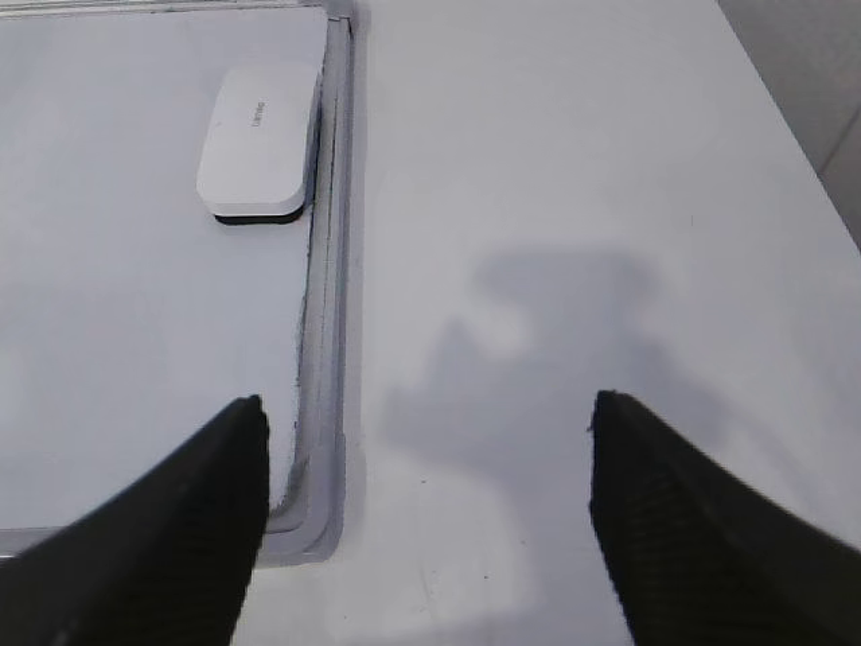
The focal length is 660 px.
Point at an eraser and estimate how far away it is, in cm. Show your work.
Location: (260, 140)
Opposite edges: (207, 132), (313, 145)
Apparent size = √((313 - 207)² + (145 - 132)²) = 107 px
Physical size ≈ 6.4 cm
Distance = focal length × physical size / apparent size = 660 × 6.4 / 107 = 39.5 cm
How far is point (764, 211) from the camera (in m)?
0.412
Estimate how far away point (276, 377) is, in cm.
33.9
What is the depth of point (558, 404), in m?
0.336
